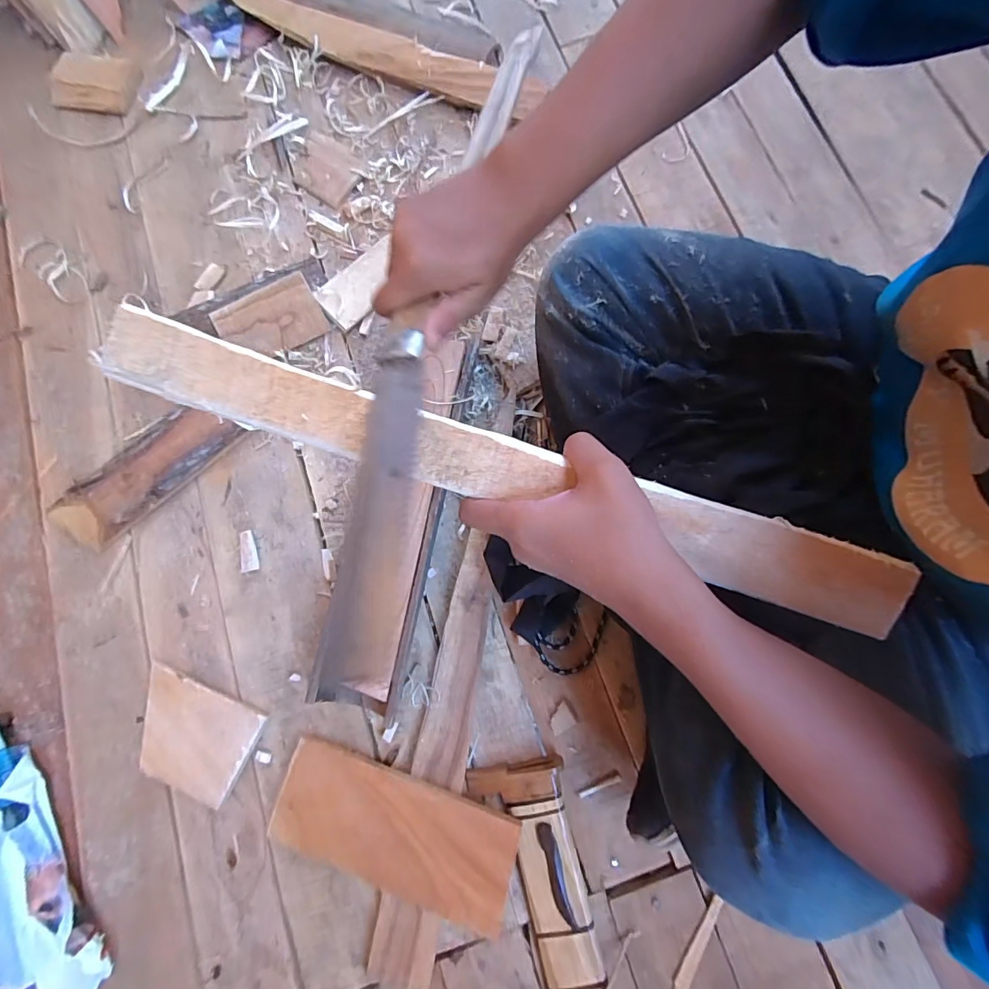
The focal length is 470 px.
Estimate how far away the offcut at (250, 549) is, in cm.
53.6
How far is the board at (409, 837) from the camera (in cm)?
44.7
